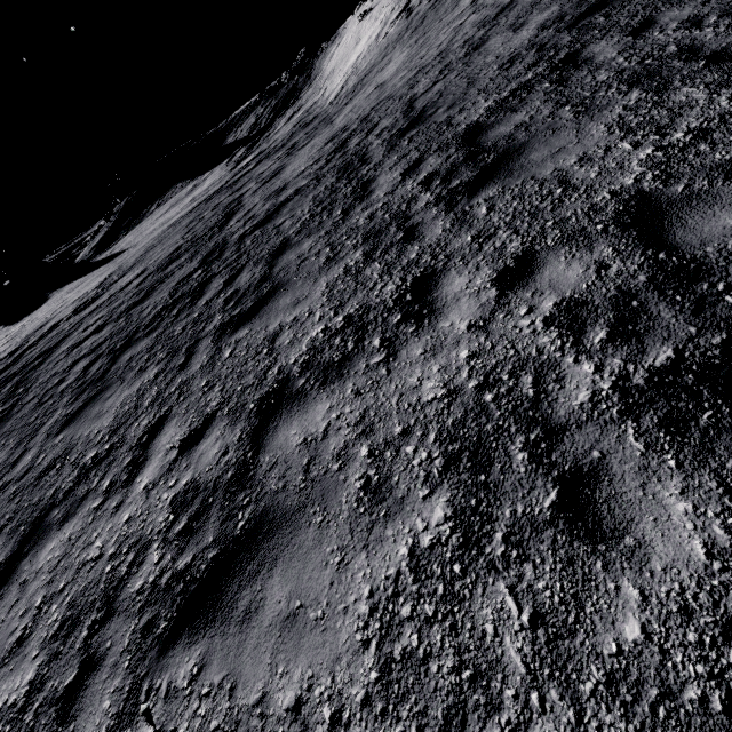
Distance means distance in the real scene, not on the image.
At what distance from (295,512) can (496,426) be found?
5.83 feet

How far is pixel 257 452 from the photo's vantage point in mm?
3773

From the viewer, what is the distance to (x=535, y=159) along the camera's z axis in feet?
16.0

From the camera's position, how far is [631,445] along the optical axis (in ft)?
7.18

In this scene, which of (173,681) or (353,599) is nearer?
(353,599)

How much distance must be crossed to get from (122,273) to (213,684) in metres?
15.5

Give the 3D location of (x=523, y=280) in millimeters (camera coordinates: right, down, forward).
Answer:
(1517, -822, 3531)

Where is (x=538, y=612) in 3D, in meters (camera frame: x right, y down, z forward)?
(0.89, 1.28, 1.90)

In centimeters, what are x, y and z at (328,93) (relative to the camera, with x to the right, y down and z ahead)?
(-201, -1475, 1980)

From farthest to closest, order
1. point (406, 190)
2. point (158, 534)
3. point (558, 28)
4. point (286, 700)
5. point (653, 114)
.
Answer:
1. point (558, 28)
2. point (406, 190)
3. point (653, 114)
4. point (158, 534)
5. point (286, 700)

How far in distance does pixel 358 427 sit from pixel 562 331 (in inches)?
74.3

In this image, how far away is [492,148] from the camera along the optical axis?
18.7ft

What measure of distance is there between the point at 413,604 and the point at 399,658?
0.89 ft

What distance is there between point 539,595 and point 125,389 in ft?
23.1

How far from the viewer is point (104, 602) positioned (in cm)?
344

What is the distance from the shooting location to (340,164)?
363 inches

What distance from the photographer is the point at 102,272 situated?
1811 cm

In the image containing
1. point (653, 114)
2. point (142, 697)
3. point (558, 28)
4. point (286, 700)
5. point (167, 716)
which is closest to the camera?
point (286, 700)

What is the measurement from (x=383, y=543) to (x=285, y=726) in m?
1.12

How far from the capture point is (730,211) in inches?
115

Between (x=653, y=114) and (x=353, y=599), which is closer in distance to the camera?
(x=353, y=599)

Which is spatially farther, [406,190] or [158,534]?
[406,190]

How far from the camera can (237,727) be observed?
223 centimetres
